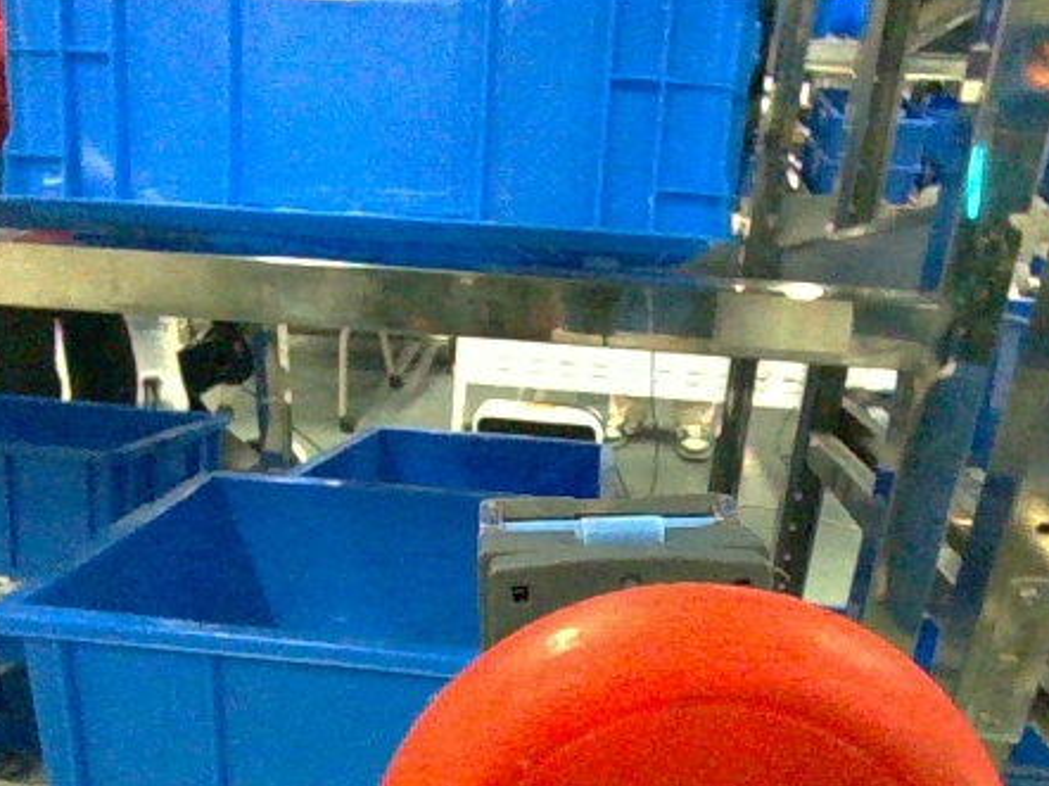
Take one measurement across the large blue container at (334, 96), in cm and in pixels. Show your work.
Actual size ≈ 39.8 cm
Edges: (13, 96), (746, 96)
Size in pixels = 746 - 13 = 733 px
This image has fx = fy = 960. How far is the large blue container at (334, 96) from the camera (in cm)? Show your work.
Distance = focal length · actual size / size in pixels = 960 · 39.8 / 733 = 52.1 cm
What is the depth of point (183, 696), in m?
0.629
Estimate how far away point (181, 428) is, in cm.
123.3
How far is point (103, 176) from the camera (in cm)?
52.2
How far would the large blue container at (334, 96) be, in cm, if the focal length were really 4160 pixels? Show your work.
Distance = focal length · actual size / size in pixels = 4160 · 39.8 / 733 = 225.9 cm
